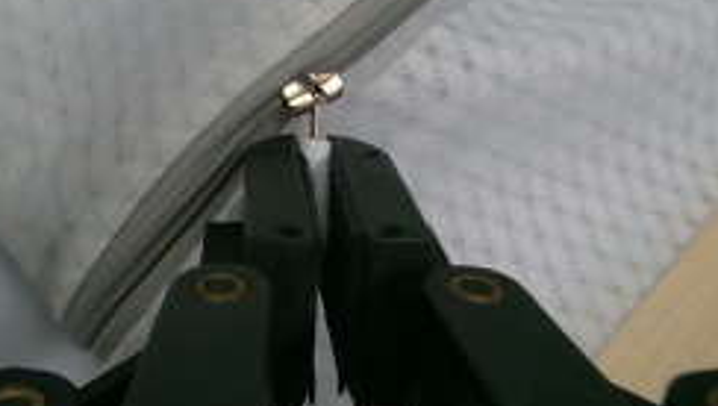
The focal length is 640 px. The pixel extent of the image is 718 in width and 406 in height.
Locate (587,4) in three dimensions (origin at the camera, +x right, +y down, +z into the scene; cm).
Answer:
(5.4, -4.8, 16.1)

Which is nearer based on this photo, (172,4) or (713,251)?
(172,4)

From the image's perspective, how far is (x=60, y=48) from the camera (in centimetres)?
11.3

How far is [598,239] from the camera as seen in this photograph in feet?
0.48

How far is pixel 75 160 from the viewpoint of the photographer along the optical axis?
0.10m

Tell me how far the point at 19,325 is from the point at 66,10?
0.06 m

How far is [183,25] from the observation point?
0.12 m

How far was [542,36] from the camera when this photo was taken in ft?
0.50

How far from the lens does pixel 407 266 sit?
80 millimetres

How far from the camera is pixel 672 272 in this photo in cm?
17.4

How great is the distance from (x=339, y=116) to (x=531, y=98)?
1.93 inches

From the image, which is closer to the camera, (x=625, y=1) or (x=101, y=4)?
(x=101, y=4)

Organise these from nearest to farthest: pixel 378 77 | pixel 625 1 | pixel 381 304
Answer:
1. pixel 381 304
2. pixel 378 77
3. pixel 625 1

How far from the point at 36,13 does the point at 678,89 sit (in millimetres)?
145

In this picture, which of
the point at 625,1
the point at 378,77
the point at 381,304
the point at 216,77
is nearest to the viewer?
the point at 381,304

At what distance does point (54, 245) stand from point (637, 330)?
0.14 meters

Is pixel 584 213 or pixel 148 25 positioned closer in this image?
pixel 148 25

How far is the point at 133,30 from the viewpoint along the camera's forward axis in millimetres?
117

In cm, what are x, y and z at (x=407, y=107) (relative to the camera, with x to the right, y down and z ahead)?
(1.0, -2.0, 13.8)

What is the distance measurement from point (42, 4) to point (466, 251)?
0.10 meters

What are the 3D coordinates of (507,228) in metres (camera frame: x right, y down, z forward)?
(0.031, 0.005, 0.141)

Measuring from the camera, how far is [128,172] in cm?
9.8
